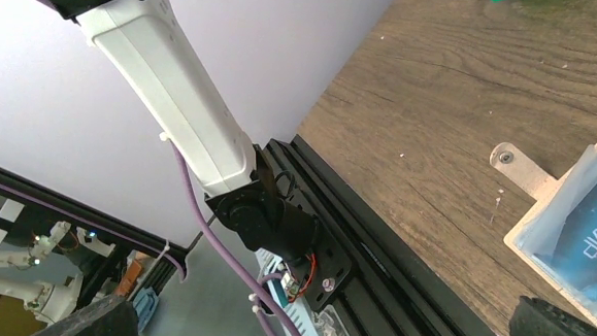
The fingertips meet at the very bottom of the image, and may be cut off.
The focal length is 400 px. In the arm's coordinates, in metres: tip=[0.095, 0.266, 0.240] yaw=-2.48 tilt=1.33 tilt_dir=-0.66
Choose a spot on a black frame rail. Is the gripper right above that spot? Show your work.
Black frame rail: at (382, 269)
Going straight down, the gripper lands: below the picture
Offset right in the picture ~ -0.147 m
Offset up in the picture ~ 0.182 m
Picture right, in the arm's axes = (cos(yaw), sin(yaw)) = (cos(-2.48), sin(-2.48)) = (-0.789, -0.614)
Picture up, in the arm's axes = (-sin(yaw), cos(yaw)) = (0.614, -0.789)
Move = offset right * picture right + offset up * picture up = -0.147 * (-0.789, -0.614) + 0.182 * (0.614, -0.789) = (0.228, -0.053) m
New position = tip + move = (0.095, 0.266) + (0.228, -0.053) = (0.323, 0.213) m
Length of the move = sqrt(0.228**2 + (-0.053)**2) = 0.234 m
Lined up (within 0.02 m)? 0.234 >= 0.02, so no
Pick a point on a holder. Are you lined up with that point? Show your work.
Holder: at (546, 223)
Going straight down, the gripper lands: below the picture
Offset right in the picture ~ 0.016 m
Offset up in the picture ~ 0.136 m
Picture right, in the arm's axes = (cos(yaw), sin(yaw)) = (cos(-2.48), sin(-2.48)) = (-0.789, -0.614)
Picture up, in the arm's axes = (-sin(yaw), cos(yaw)) = (0.614, -0.789)
Move = offset right * picture right + offset up * picture up = 0.016 * (-0.789, -0.614) + 0.136 * (0.614, -0.789) = (0.071, -0.117) m
New position = tip + move = (0.095, 0.266) + (0.071, -0.117) = (0.166, 0.149) m
Length of the move = sqrt(0.071**2 + (-0.117)**2) = 0.137 m
Lined up (within 0.02 m)? 0.137 >= 0.02, so no
